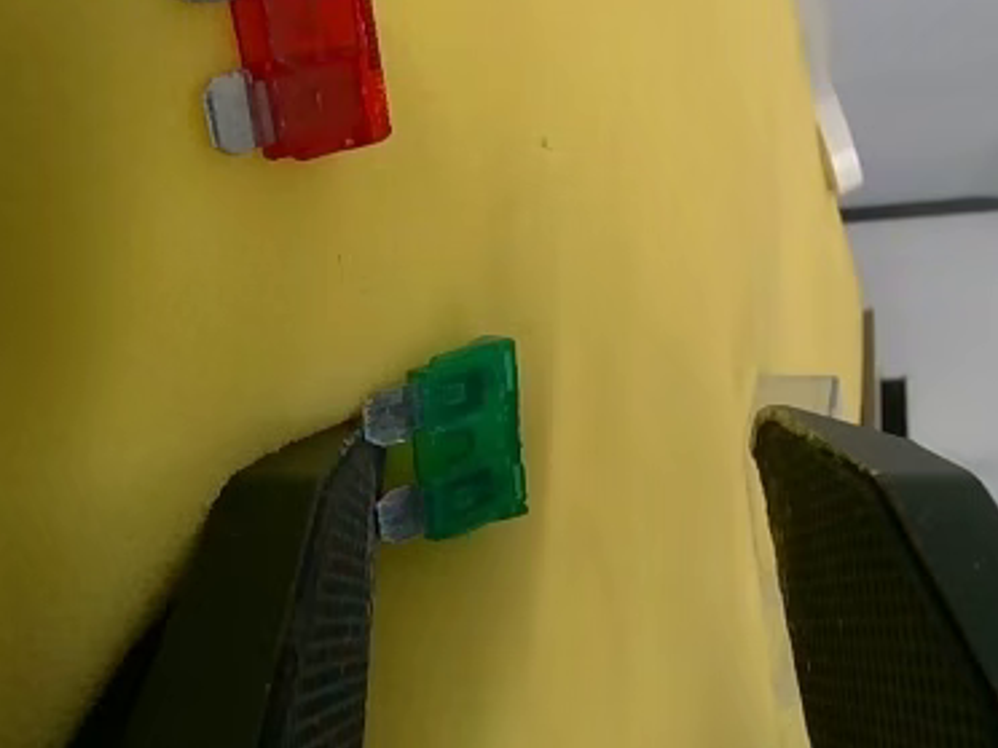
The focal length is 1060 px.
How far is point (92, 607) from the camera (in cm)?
6.8
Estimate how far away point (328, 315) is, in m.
0.097
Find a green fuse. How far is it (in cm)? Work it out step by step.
Location: (460, 438)
Edges: (437, 358), (450, 537)
Span in pixels = √((450 - 437)² + (537 - 358)²) = 179 px
Physical span ≈ 1.7 cm
Depth = focal length × physical span / span in pixels = 1060 × 1.7 / 179 = 10.1 cm
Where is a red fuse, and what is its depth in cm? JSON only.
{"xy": [296, 20], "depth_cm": 8.3}
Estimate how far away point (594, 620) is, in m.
0.147
